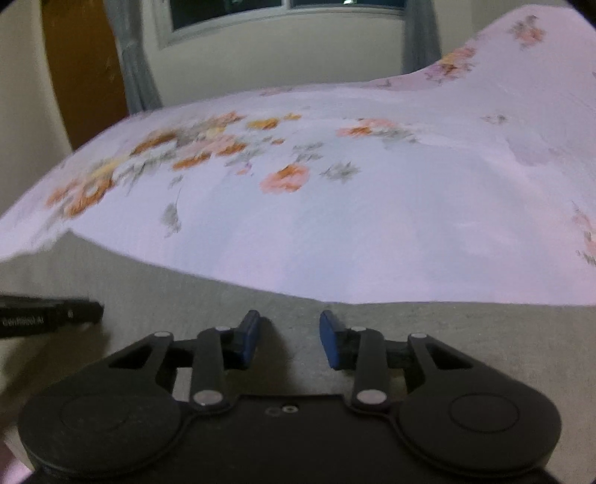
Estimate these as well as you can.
[INFO] point 218,76 camera distance: 60 in.
[INFO] point 138,225 z distance from camera: 11 in.
[INFO] more distant of point 193,78 / point 196,206: Point 193,78.
[INFO] lens-to-point 225,76 distance: 60 in.
[INFO] lens-to-point 92,403 distance: 2 in.
